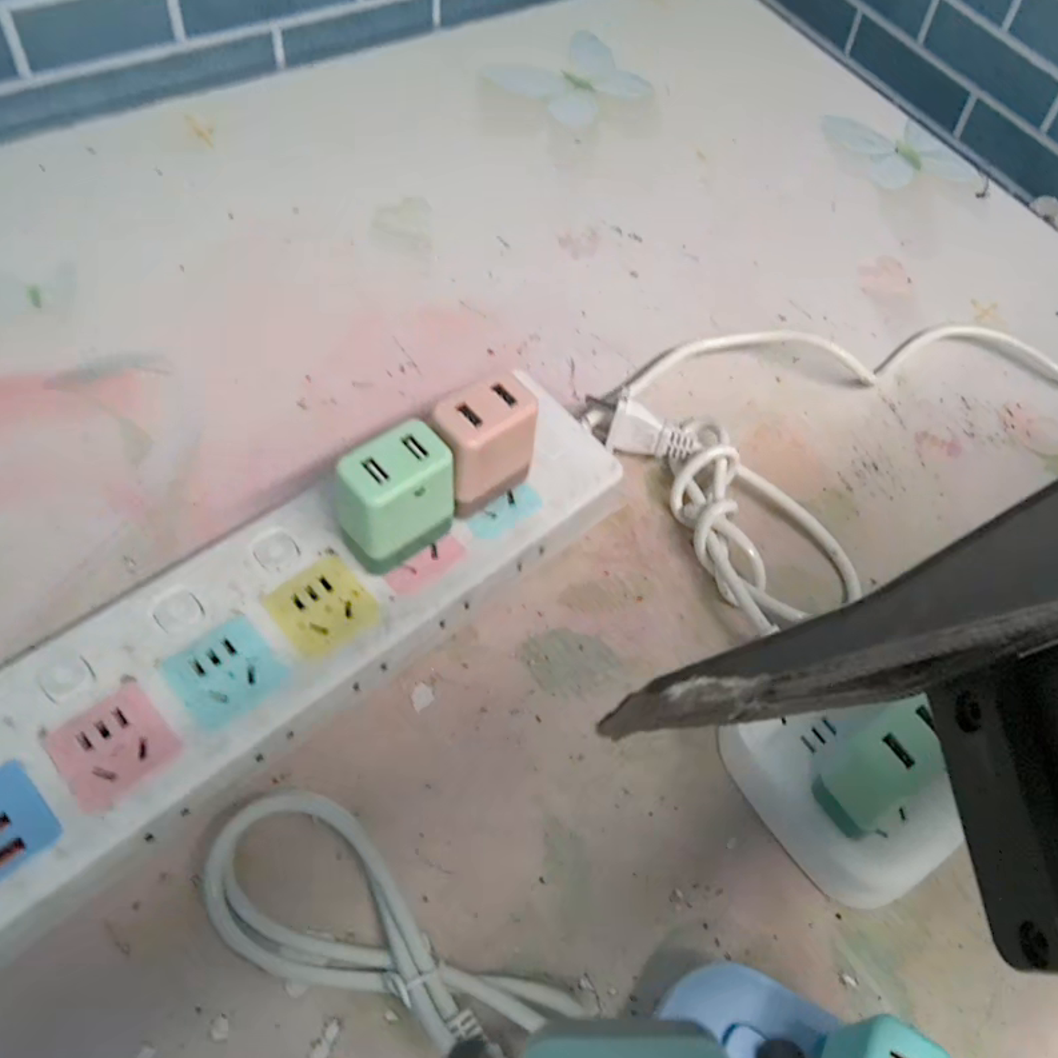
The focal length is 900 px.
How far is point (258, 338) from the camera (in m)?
0.455
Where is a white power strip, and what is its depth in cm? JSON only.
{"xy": [0, 805], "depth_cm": 29.2}
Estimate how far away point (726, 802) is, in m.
0.366
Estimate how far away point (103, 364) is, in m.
0.430
